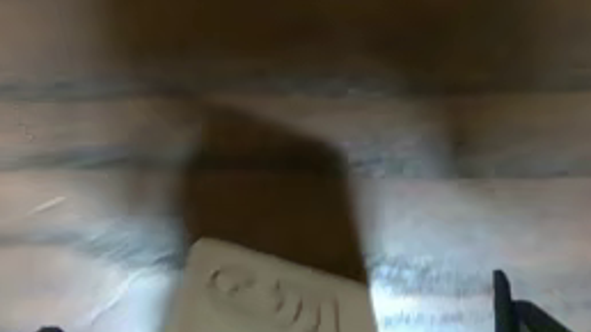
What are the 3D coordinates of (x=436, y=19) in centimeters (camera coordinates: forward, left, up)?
(11.0, -2.1, 2.2)

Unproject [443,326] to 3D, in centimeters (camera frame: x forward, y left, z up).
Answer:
(12.6, -2.4, -2.6)

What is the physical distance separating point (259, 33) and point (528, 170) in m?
0.047

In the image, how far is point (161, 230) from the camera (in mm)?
121

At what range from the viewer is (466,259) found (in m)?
0.122

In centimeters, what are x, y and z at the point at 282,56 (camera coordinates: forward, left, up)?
(11.2, 0.2, 1.7)

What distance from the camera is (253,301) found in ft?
0.352

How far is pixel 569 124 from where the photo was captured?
115 millimetres

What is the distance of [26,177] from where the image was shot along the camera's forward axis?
0.118 m

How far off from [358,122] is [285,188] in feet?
0.052

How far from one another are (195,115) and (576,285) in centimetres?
6.7

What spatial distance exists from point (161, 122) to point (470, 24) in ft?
0.161

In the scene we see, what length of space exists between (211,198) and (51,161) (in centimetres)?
2.6

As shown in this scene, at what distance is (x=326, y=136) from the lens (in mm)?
116

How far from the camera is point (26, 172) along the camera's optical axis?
0.118 meters

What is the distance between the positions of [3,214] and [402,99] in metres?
0.067

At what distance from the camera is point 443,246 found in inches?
4.78

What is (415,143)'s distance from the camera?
116 millimetres
